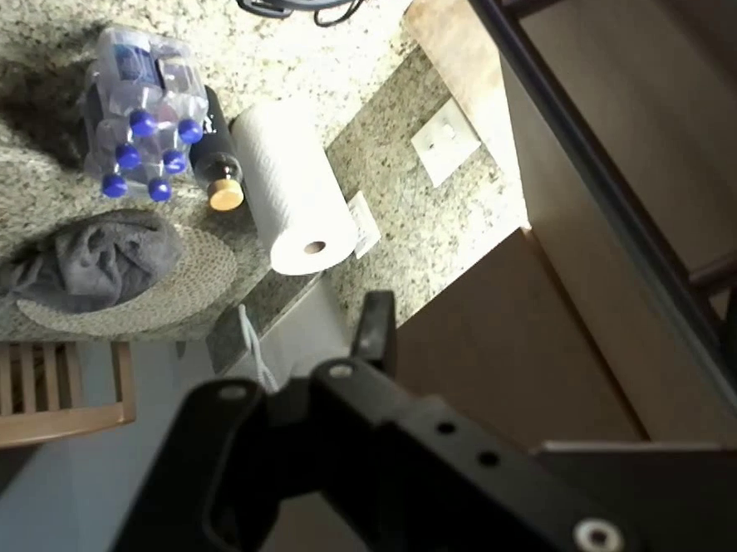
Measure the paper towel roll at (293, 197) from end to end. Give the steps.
Physical size ~ 33.0 cm
Edge pixels: (253, 106), (325, 270)
Size in pixels = sqrt((325 - 253)**2 + (270 - 106)**2) = 179 px
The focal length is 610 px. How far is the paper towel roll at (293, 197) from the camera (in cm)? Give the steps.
Distance = focal length * physical size / size in pixels = 610 * 33.0 / 179 = 112.5 cm
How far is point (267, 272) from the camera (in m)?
1.377
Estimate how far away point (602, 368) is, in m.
0.522
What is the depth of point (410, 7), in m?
1.062
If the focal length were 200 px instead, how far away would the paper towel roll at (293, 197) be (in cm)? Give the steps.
Distance = focal length * physical size / size in pixels = 200 * 33.0 / 179 = 36.9 cm
